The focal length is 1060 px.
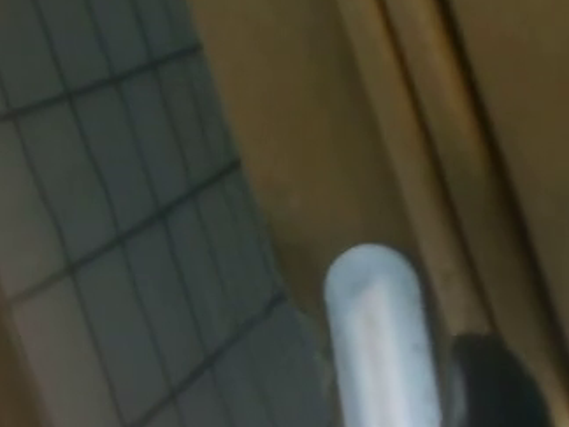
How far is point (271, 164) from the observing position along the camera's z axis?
0.18 meters

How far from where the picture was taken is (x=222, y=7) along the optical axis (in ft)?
0.59

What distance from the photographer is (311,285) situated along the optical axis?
7.22 inches

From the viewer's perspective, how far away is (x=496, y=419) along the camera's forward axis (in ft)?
0.31

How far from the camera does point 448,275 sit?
0.557 feet

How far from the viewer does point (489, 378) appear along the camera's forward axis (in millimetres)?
102

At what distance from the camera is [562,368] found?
0.548ft

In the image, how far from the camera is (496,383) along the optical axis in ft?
0.33

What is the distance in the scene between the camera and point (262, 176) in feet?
0.60
